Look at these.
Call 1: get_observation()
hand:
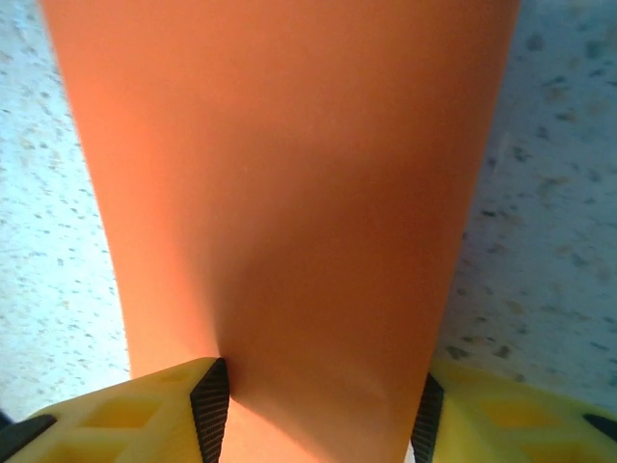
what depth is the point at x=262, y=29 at 6.4 centimetres
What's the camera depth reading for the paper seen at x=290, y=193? 7.2 centimetres
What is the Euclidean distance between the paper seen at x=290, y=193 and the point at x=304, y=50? 2.5 centimetres
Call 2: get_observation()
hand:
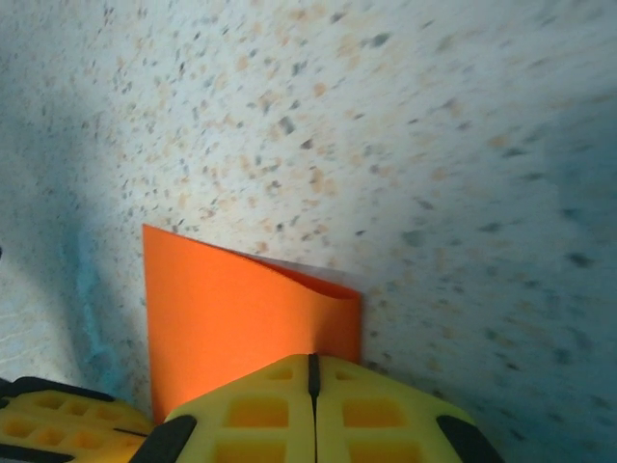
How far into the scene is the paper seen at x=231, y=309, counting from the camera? 11.3 centimetres
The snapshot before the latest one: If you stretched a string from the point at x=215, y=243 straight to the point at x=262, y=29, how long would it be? 4.3 centimetres
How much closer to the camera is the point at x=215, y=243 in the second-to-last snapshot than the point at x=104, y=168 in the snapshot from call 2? 6.7 centimetres
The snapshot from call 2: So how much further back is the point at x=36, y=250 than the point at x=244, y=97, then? 11.9 centimetres
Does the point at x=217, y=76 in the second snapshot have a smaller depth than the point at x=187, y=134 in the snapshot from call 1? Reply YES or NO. NO
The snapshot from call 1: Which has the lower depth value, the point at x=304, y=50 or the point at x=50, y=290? The point at x=304, y=50
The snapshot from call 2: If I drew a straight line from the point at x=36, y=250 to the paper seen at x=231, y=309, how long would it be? 17.1 centimetres
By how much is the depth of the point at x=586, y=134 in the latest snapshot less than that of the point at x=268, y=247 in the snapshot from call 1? 2.2 centimetres
